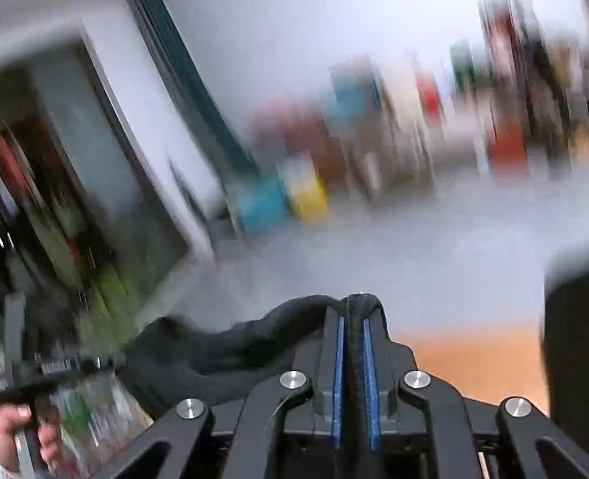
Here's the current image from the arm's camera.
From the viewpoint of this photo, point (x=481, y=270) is 3.9 ft away.
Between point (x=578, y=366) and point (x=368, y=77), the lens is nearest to point (x=578, y=366).
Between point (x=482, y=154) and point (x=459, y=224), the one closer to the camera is point (x=459, y=224).
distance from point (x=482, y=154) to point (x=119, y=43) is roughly 9.6 ft
